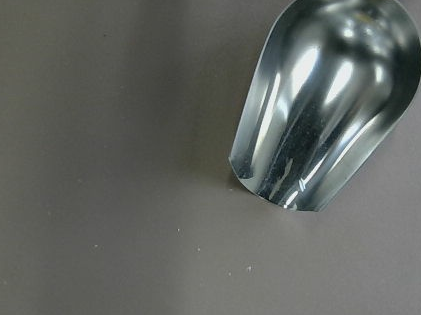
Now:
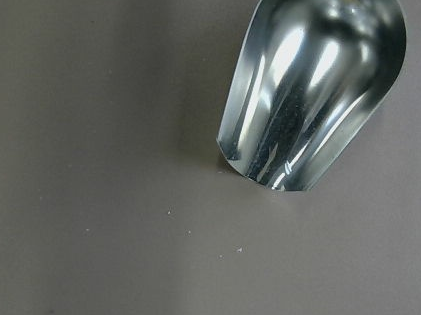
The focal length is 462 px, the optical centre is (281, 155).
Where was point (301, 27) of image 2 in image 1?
[316, 46]
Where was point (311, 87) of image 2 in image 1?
[325, 106]
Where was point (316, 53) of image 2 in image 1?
[330, 72]
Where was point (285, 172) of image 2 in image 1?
[299, 189]
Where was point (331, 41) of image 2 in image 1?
[346, 61]
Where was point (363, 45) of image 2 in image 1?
[377, 65]
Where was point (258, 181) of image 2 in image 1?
[269, 199]
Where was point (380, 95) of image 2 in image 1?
[395, 116]
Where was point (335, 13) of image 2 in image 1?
[350, 33]
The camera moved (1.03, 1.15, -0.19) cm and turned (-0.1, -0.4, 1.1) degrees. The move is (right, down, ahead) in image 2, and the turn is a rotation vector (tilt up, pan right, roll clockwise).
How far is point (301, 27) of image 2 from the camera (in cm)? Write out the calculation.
In image 1: (316, 46)
Lens distortion: small
With the camera's turn undone = (316, 46) rotated by (0.1, 0.4, -1.1) degrees = (317, 44)
Parallax in y = 44 − 27 = 17 px
Pixels from centre = 44 − 155 = -111 px
Depth = (focal length × move down − pixels from centre × move ahead) / parallax = (462 × 1.15 − (-111) × (-0.19)) / 17 = (531.3 − 21.09) / 17 = 510.21 / 17 = 30.0 cm
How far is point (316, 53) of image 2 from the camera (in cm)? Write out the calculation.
In image 1: (330, 72)
Lens distortion: small
With the camera's turn undone = (330, 72) rotated by (0.1, 0.4, -1.1) degrees = (332, 70)
Parallax in y = 70 − 53 = 17 px
Pixels from centre = 70 − 155 = -85 px
Depth = (focal length × move down − pixels from centre × move ahead) / parallax = (462 × 1.15 − (-85) × (-0.19)) / 17 = (531.3 − 16.15) / 17 = 515.15 / 17 = 30.3 cm
